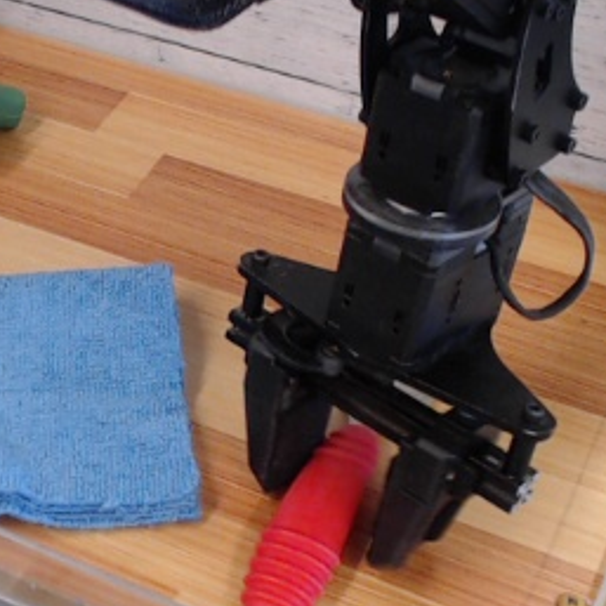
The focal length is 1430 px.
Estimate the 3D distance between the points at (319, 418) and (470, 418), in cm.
6.2
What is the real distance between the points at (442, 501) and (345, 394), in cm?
4.2
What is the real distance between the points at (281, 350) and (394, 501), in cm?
5.3
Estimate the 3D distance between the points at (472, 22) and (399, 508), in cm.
13.9
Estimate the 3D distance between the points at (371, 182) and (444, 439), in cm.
7.2
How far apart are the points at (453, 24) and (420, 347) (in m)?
0.089
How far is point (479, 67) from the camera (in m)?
0.350
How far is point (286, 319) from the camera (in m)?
0.415
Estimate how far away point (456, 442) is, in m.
0.379
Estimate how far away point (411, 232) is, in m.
0.352
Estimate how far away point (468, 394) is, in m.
0.373
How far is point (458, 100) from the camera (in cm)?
33.7
